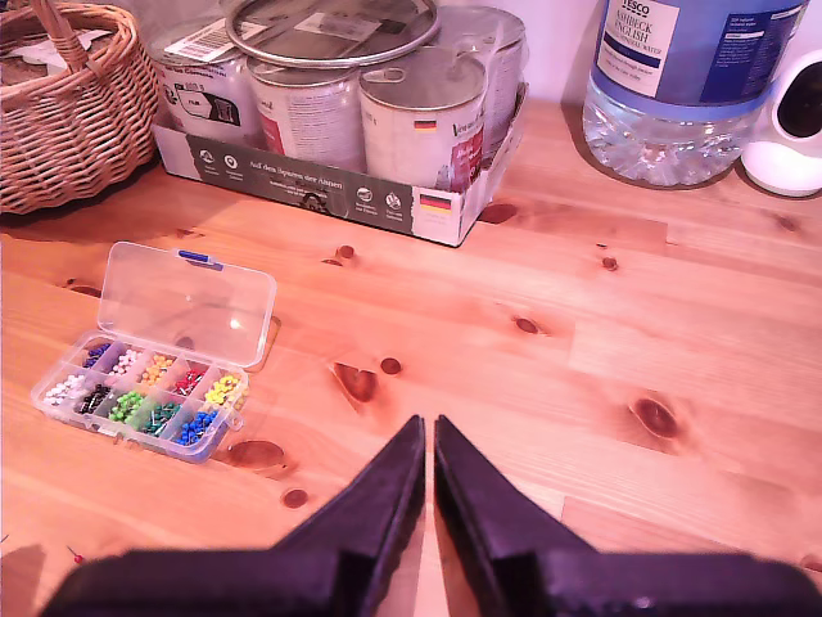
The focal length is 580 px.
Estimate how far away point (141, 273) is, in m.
0.421
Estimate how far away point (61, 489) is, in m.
0.345
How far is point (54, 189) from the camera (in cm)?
50.3
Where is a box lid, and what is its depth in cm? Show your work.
Location: (201, 305)
Opposite edges: (104, 282), (269, 321)
Size in the image = √((269 - 104)² + (321 - 282)²) = 170 px
True size ≈ 11.9 cm
Distance from the camera = focal length × true size / size in the image = 580 × 11.9 / 170 = 40.6 cm
